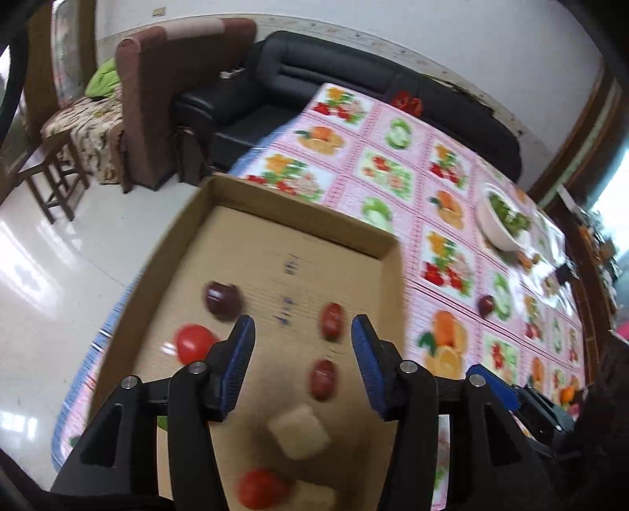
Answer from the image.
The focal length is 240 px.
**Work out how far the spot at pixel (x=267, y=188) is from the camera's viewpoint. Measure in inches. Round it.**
8 inches.

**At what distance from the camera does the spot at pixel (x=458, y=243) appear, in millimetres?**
301 millimetres.

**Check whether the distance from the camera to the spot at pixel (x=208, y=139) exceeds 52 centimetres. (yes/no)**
Yes.

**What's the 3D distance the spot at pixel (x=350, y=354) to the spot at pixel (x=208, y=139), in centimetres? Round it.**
111 centimetres.

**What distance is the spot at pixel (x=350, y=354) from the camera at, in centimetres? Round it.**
18 centimetres.

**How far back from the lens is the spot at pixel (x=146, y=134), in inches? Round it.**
34 inches.

